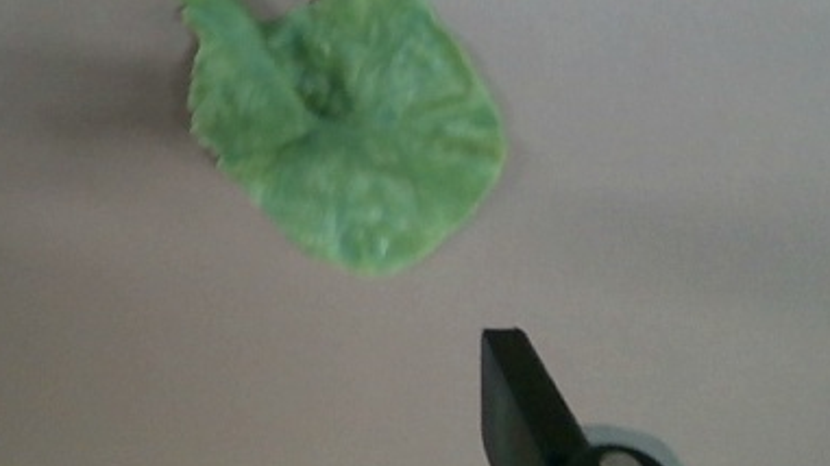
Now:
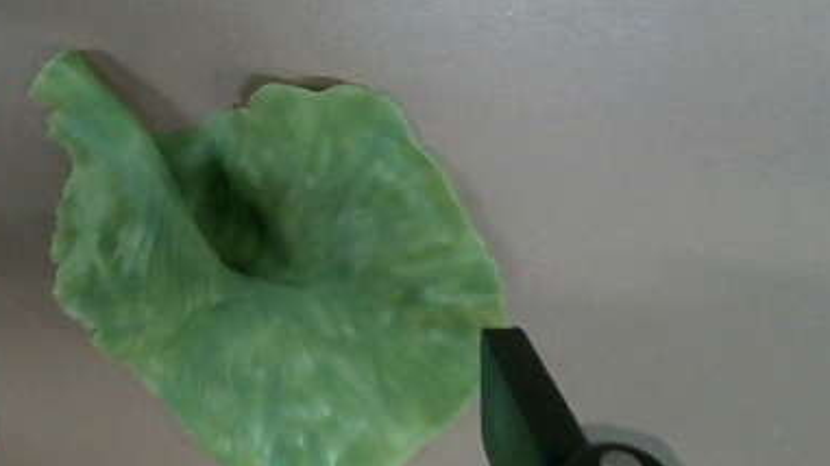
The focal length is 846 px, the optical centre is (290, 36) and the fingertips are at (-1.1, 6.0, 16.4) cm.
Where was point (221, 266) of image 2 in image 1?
[304, 111]
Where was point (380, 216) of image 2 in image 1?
[414, 75]
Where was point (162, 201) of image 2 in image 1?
[264, 65]
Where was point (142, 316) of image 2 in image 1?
[252, 144]
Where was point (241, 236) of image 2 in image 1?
[317, 90]
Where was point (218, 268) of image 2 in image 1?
[303, 112]
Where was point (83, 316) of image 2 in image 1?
[212, 145]
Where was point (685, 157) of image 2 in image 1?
[634, 31]
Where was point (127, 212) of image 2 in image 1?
[240, 73]
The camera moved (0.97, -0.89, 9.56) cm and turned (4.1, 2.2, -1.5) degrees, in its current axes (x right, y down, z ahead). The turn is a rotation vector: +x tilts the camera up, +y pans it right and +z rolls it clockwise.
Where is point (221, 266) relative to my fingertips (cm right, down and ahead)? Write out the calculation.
Same point in image 1: (304, 111)
Lens distortion: small
With the camera's turn undone = (304, 111) rotated by (-4.1, -2.2, 1.5) degrees = (269, 172)
Parallax in y = 172 - 266 = -94 px
Pixels from centre = 172 - 36 = 136 px
Depth = (focal length * move down - pixels from centre * move ahead) / parallax = (846 * (-0.89) - 136 * 9.56) / (-94) = (-752.94 - 1300.16) / (-94) = -2053.1 / (-94) = 21.8 cm
Right of the camera = (x - centre x) * depth / focal length = (221 - 290) * 21.8 / 846 = -1.8 cm
Down from the camera = (y - centre y) * depth / focal length = (266 - 36) * 21.8 / 846 = 5.9 cm
From the fingertips = (right, down, depth) - fingertips = (-1.8, 5.9, 21.8) - (-1.1, 6.0, 16.4) = (-0.7, -0.1, 5.4) cm
Between the fingers? no
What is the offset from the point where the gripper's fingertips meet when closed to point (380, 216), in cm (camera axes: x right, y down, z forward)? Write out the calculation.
Same point in image 1: (414, 75)
Lens distortion: small
With the camera's turn undone = (414, 75) rotated by (-4.1, -2.2, 1.5) degrees = (380, 138)
Parallax in y = 138 - 216 = -78 px
Pixels from centre = 138 - 36 = 102 px
Depth = (focal length * move down - pixels from centre * move ahead) / parallax = (846 * (-0.89) - 102 * 9.56) / (-78) = (-752.94 - 975.12) / (-78) = -1728.06 / (-78) = 22.2 cm
Right of the camera = (x - centre x) * depth / focal length = (380 - 290) * 22.2 / 846 = 2.4 cm
Down from the camera = (y - centre y) * depth / focal length = (216 - 36) * 22.2 / 846 = 4.7 cm
From the fingertips = (right, down, depth) - fingertips = (2.4, 4.7, 22.2) - (-1.1, 6.0, 16.4) = (3.5, -1.3, 5.8) cm
Between the fingers? no
